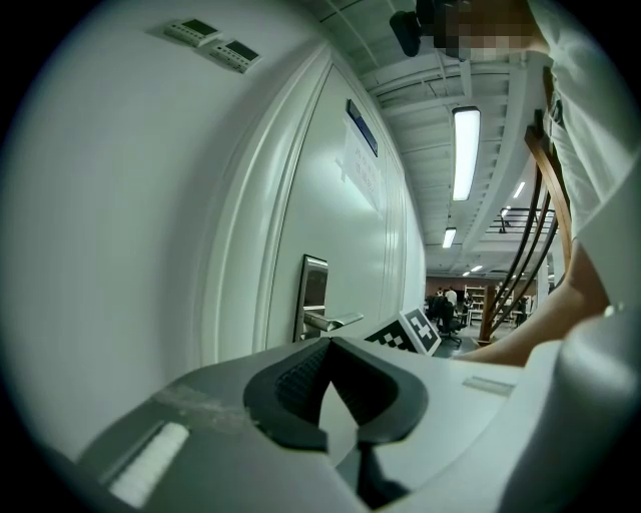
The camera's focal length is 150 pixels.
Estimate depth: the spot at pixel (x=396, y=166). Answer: Around 93.5cm.
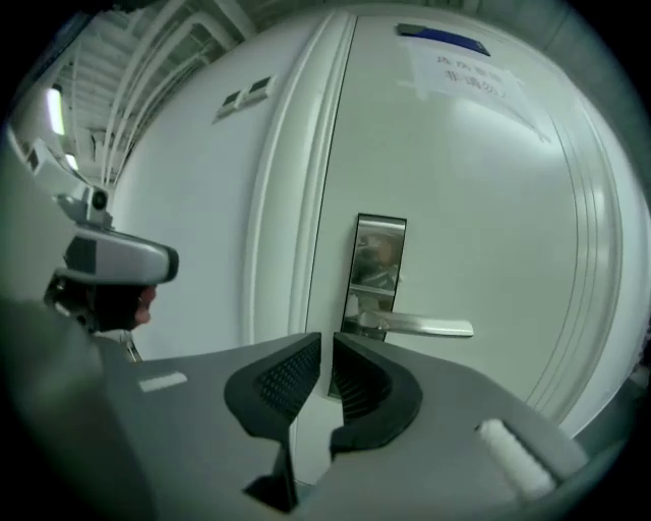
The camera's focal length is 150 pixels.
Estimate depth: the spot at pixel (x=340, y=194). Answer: Around 22.1cm.
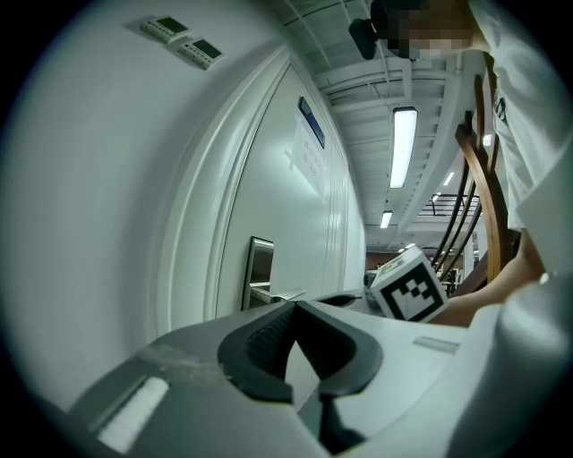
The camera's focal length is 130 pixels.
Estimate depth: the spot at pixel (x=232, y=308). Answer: Around 24.3cm.
